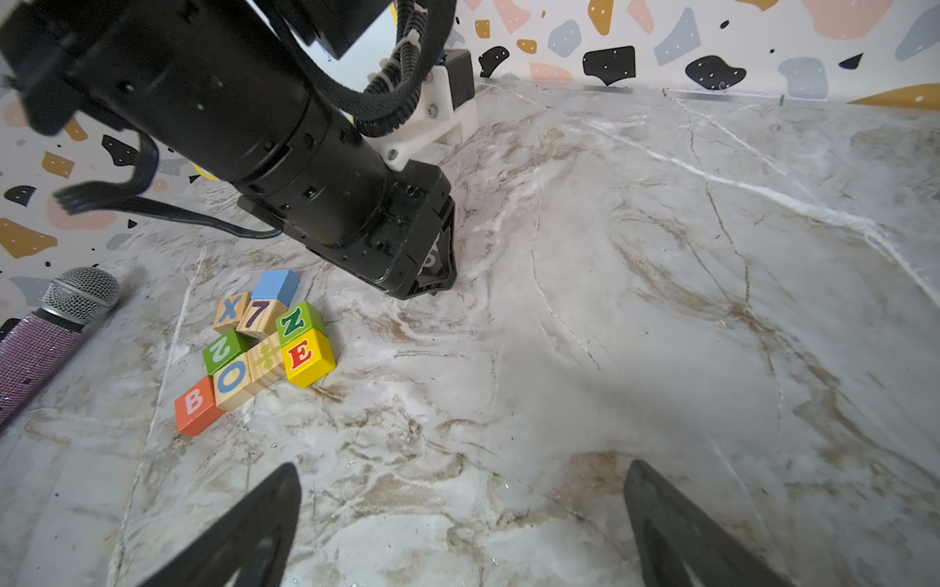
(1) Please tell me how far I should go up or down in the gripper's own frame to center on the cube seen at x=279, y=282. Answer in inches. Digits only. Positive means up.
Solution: -1.5
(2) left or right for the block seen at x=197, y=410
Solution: left
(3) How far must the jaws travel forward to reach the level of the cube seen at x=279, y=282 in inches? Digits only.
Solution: 8.0
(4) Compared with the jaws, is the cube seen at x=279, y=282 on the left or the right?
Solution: left
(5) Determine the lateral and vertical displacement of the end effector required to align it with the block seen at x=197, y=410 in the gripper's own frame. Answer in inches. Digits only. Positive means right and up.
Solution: -7.9, -3.8
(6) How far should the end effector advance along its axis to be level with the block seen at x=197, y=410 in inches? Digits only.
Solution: 4.6
